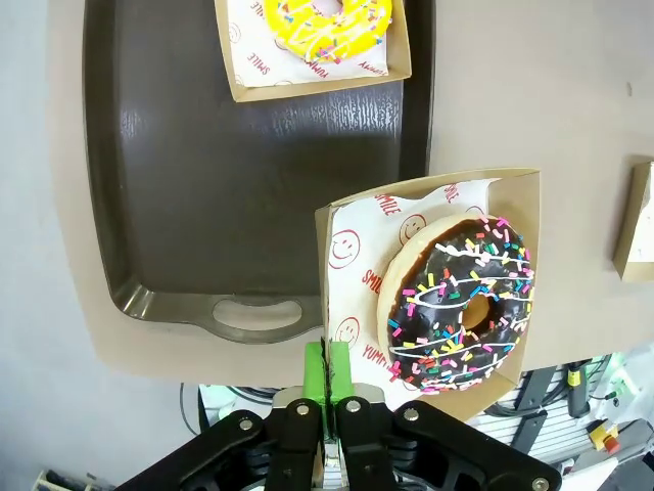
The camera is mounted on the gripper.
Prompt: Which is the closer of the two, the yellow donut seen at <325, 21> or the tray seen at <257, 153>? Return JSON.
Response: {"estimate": "yellow donut"}

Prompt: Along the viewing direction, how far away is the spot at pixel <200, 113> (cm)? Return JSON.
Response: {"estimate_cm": 28.0}

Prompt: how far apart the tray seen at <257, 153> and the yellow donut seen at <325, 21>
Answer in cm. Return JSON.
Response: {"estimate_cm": 12.1}

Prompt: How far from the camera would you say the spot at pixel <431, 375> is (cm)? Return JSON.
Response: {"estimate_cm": 16.7}

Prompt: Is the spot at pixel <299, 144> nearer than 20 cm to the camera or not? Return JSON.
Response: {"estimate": false}

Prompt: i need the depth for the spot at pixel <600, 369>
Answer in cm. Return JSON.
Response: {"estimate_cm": 60.3}

